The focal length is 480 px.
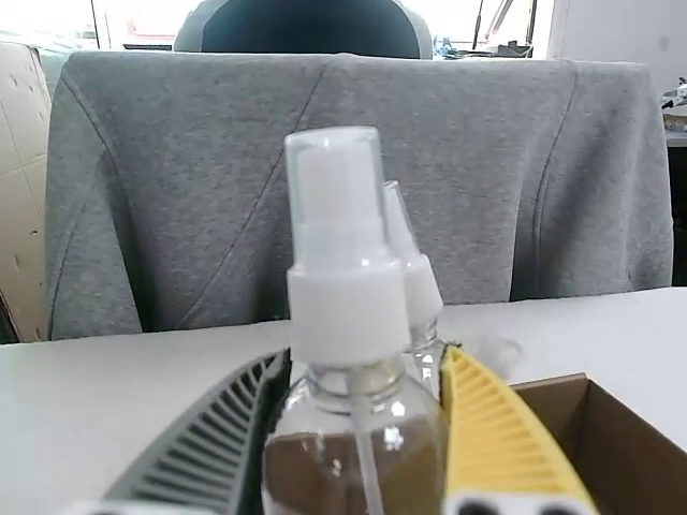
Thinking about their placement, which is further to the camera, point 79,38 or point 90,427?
point 79,38

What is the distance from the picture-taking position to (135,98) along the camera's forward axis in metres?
0.33

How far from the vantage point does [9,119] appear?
98.4 cm

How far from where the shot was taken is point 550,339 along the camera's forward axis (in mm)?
348

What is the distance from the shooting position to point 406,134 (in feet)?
1.11

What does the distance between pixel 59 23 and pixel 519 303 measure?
1643 mm

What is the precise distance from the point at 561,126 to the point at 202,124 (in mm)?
267

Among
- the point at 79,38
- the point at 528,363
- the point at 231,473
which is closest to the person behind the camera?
the point at 231,473

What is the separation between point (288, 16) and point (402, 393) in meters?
0.66

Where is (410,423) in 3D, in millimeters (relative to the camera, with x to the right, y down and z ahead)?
(13, 33, 98)

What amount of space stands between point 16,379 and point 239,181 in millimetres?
193

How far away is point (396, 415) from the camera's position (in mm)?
98

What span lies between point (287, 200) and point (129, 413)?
0.568 ft

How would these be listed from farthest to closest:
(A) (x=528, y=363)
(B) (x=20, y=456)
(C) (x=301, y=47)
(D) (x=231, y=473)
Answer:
(C) (x=301, y=47)
(A) (x=528, y=363)
(B) (x=20, y=456)
(D) (x=231, y=473)

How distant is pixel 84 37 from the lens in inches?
63.00

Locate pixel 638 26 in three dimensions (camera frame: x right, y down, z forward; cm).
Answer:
(123.5, -98.0, 203.3)

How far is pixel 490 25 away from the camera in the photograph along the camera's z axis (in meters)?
2.08

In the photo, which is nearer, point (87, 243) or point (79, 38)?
point (87, 243)

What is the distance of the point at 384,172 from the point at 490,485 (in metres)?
0.29

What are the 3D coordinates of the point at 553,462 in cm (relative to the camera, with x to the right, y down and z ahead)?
(3.5, 3.5, 8.2)

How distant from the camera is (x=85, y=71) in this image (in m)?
0.32

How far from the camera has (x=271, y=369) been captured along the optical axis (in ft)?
0.36

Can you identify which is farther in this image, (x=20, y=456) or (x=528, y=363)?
(x=528, y=363)
